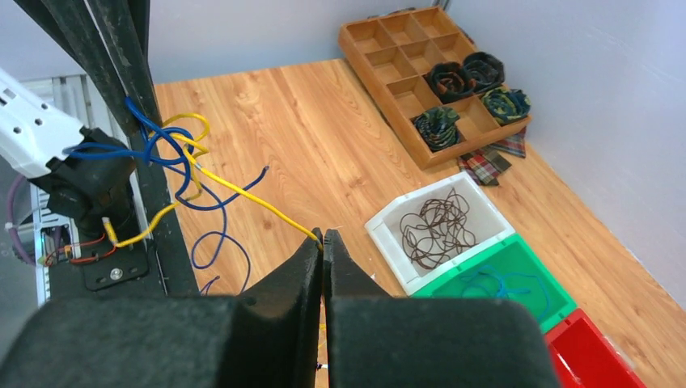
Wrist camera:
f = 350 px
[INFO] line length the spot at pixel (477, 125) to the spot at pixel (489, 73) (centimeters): 11.9
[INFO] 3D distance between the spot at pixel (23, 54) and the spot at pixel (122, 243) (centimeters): 37.5
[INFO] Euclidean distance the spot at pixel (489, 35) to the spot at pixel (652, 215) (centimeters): 47.3
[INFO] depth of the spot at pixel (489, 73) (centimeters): 72.4
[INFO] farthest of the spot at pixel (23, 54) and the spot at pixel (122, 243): spot at pixel (23, 54)
